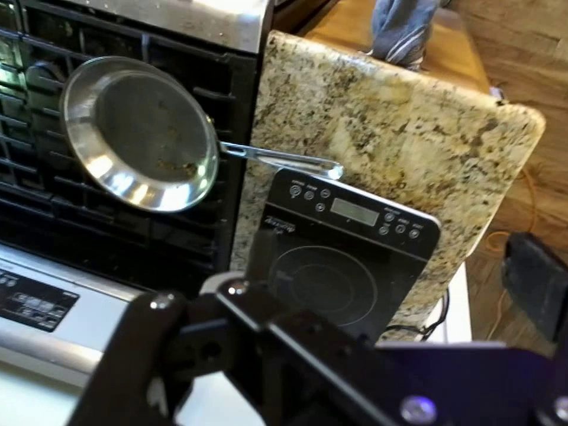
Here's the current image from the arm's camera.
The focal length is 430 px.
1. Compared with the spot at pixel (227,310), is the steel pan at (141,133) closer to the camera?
nope
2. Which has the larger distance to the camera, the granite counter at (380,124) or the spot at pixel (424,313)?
the spot at pixel (424,313)
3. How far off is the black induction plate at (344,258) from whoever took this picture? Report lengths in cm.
75.9 centimeters
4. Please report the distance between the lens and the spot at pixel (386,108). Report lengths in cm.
64.9 centimeters
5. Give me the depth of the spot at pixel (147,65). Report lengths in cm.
66.1 centimeters
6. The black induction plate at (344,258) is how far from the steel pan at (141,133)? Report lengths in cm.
40.8 centimeters
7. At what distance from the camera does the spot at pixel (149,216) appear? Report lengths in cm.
88.5 centimeters
